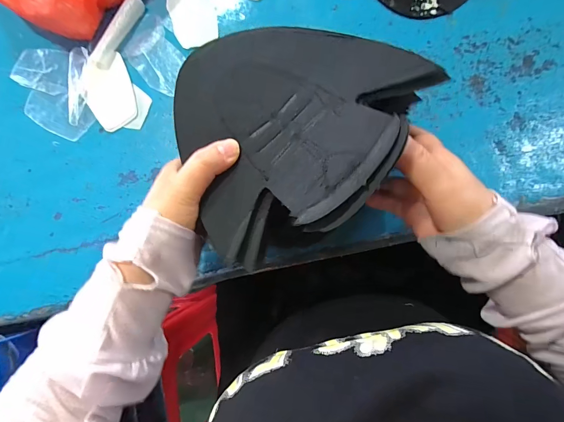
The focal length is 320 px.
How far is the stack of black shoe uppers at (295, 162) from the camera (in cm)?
23.3
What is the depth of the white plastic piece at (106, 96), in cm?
38.2
